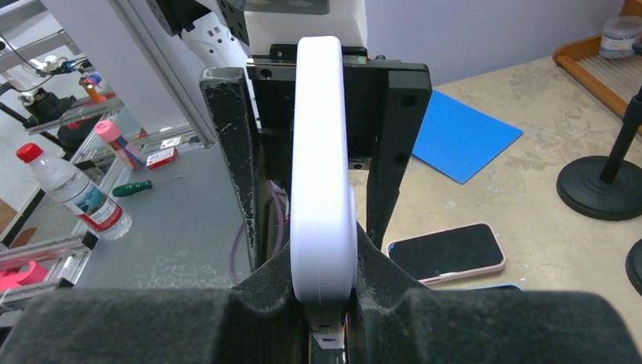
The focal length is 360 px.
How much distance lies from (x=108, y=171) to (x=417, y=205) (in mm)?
788

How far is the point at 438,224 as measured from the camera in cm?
52.6

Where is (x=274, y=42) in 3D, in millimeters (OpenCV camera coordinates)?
(-24, -72, 185)

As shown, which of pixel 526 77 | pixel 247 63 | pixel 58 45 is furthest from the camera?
pixel 58 45

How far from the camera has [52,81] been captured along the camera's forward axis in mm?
1396

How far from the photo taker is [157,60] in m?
0.709

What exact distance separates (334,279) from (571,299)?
47 mm

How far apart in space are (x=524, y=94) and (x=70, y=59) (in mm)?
1455

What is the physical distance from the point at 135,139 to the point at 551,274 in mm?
1045

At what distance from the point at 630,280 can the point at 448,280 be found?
203mm

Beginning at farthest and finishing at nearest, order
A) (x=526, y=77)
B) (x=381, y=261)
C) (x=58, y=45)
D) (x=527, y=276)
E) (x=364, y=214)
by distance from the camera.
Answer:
(x=58, y=45), (x=526, y=77), (x=364, y=214), (x=527, y=276), (x=381, y=261)

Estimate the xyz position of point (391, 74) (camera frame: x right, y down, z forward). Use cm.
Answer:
(3.4, -5.2, 17.0)

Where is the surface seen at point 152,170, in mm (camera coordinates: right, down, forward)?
(-405, -26, 867)

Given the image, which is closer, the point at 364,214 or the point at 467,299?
the point at 467,299

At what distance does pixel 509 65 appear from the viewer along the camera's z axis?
2.470 feet

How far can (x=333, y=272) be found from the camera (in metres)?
0.073

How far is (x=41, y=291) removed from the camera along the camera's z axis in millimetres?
653

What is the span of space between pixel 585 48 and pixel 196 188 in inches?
32.77

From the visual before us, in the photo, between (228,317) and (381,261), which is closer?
(228,317)

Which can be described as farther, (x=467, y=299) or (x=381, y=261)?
(x=381, y=261)

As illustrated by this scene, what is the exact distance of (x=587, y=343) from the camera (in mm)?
30

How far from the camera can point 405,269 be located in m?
0.477

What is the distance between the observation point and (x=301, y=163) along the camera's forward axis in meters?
0.078
